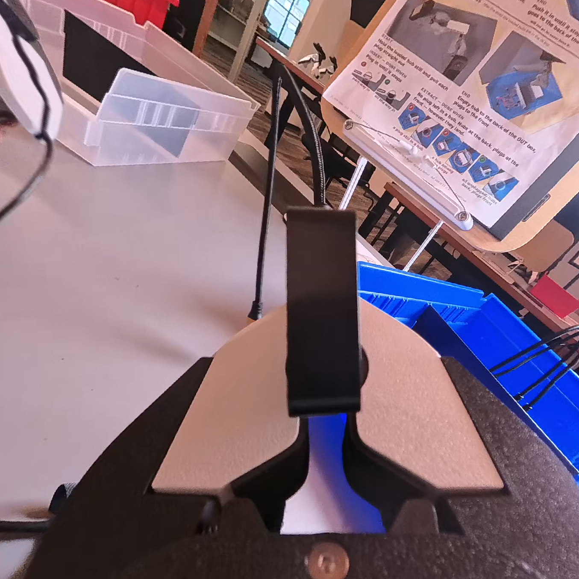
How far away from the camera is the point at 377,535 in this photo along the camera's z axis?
48 millimetres

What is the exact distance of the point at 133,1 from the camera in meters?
0.830

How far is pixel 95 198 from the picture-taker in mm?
353

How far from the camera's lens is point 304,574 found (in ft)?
0.146

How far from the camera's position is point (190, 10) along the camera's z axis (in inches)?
132.12

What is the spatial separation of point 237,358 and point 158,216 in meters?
0.323

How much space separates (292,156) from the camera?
4308mm

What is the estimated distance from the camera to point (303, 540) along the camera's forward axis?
0.049m

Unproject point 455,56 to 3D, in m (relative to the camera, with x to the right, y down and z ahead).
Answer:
(0.207, -0.282, 0.431)

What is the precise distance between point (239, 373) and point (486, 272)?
1.631 metres

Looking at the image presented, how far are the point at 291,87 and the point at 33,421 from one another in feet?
0.646

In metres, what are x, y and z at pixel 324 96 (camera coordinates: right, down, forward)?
(0.052, -0.253, 0.486)

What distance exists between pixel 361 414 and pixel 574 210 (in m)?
1.732

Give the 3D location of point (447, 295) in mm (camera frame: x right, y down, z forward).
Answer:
(179, 9, 369)

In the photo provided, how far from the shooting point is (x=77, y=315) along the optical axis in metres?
0.239

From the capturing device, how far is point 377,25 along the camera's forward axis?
18.65 inches
